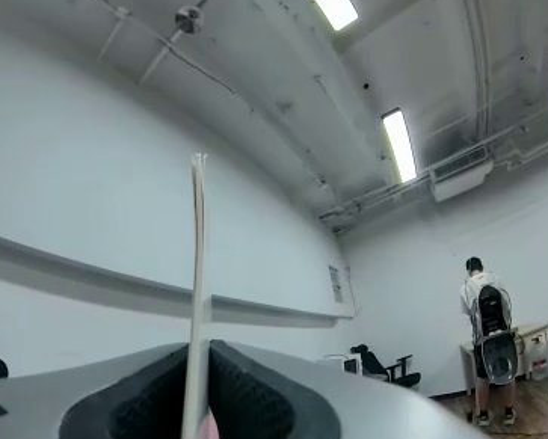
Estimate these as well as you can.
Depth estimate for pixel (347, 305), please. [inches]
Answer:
147.2
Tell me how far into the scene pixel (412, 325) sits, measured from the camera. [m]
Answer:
3.403
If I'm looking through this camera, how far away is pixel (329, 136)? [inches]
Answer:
112.7
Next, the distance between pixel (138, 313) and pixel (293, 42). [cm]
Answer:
248.2
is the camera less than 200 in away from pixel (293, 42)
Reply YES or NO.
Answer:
YES
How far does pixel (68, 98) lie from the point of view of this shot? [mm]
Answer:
962
